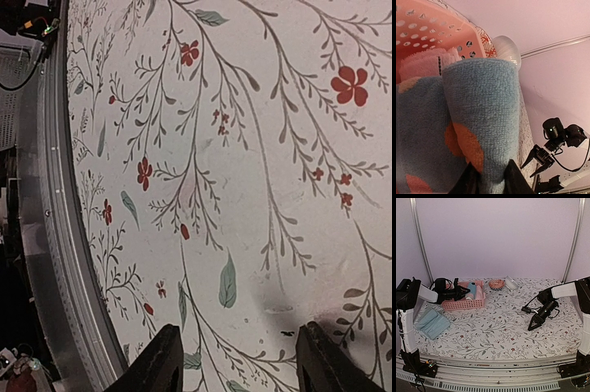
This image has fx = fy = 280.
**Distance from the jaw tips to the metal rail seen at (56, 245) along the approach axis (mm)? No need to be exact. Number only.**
186

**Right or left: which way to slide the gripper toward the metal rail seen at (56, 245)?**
left

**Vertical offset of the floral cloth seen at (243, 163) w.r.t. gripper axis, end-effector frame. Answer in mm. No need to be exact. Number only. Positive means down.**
-51

